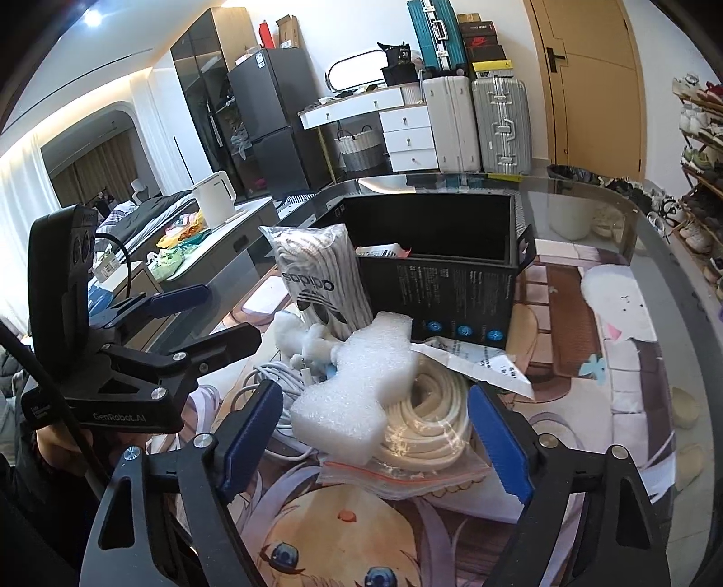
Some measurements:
Camera-to-pixel (551, 389) range?
about 6.0 inches

Am I right that pixel (223, 242) is closer to the camera than the small white plush at (298, 334), or not?
no

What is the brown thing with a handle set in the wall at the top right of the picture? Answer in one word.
Door

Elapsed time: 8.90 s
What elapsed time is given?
8.90 s

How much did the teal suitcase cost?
The photo doesn't show what the suitcase cost, so I can't tell.

If I'm looking through this camera, how far away is the black box at (443, 276)?
about 6.1 inches

Could you estimate how far the white foam block at (357, 389) is from the camera?
about 4.7 inches

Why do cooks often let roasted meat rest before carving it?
Resting helps the meat hold on to its juices when it is cut.

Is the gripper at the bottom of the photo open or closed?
The gripper is open.

